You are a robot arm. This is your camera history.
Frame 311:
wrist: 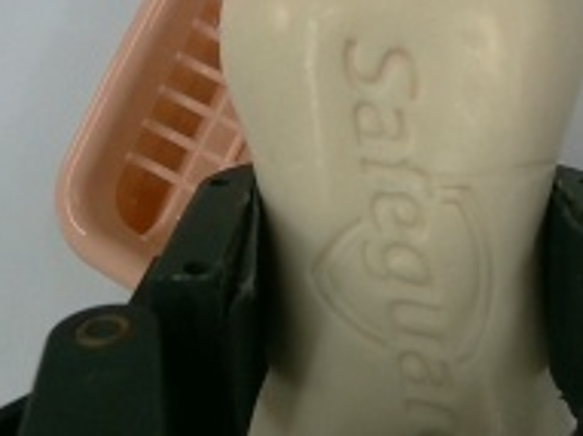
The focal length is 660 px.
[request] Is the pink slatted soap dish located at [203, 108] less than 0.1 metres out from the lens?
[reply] No.
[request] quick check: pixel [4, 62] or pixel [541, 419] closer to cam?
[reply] Pixel [541, 419].
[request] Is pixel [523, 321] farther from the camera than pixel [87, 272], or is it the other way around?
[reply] Pixel [87, 272].
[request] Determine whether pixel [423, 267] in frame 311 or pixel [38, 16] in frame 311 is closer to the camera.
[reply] Pixel [423, 267] in frame 311.
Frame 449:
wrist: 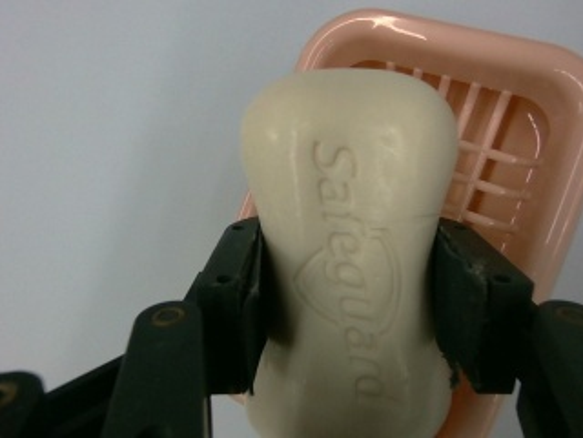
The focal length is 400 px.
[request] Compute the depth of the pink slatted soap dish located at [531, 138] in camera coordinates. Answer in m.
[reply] 0.116 metres.
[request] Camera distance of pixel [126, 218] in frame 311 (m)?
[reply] 0.174 metres.
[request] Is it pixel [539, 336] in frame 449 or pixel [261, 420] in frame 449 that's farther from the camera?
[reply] Pixel [261, 420] in frame 449.
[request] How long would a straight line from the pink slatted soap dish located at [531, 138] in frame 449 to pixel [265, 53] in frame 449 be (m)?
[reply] 0.106 metres.
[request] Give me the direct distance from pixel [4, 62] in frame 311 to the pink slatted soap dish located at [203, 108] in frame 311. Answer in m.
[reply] 0.085 metres.
